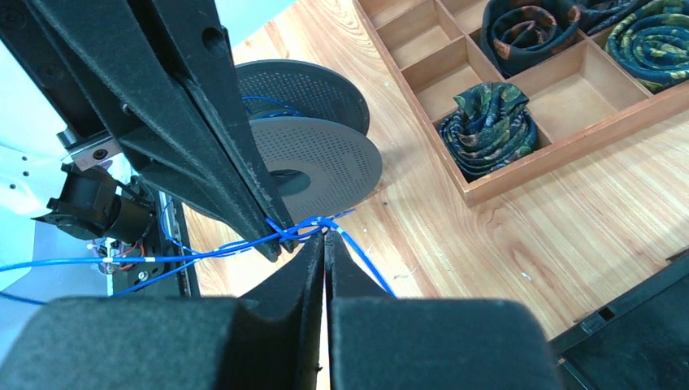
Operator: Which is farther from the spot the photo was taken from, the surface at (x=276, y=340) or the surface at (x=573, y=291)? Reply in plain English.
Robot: That's the surface at (x=573, y=291).
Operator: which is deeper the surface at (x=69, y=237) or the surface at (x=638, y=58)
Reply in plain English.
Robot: It's the surface at (x=69, y=237).
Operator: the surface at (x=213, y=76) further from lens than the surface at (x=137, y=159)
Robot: no
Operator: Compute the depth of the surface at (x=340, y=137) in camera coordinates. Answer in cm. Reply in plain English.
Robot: Somewhere near 29.2 centimeters.
